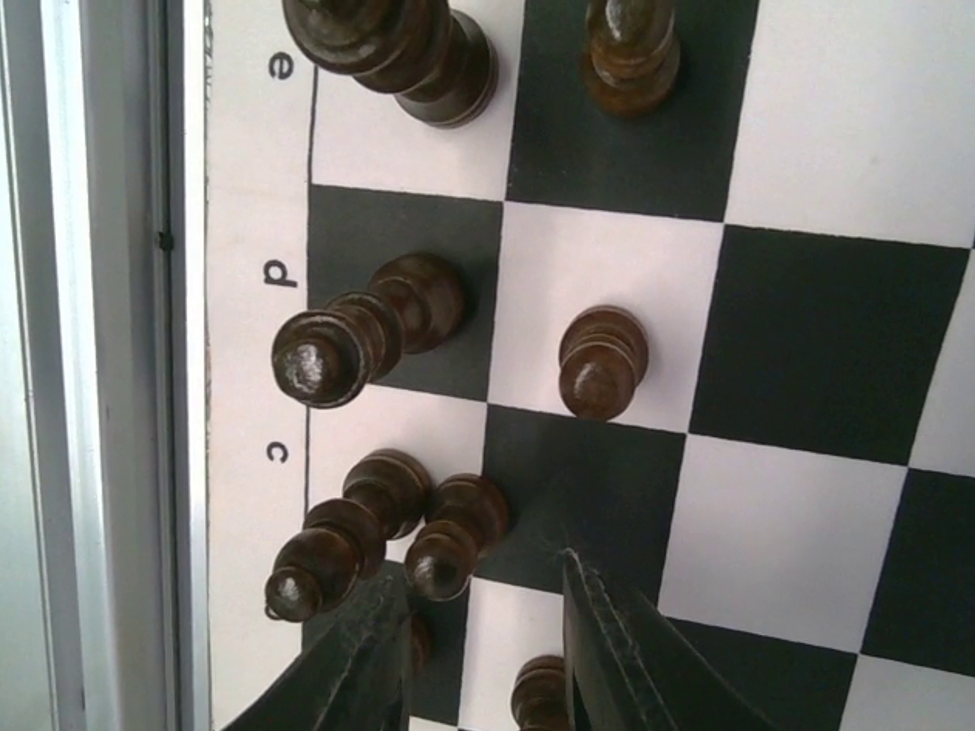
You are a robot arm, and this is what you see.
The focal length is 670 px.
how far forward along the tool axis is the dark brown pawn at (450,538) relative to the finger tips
1.8 cm
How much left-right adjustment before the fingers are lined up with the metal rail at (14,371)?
left: 10.8 cm
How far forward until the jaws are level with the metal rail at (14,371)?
5.8 cm
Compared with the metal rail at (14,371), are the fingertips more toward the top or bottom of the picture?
bottom
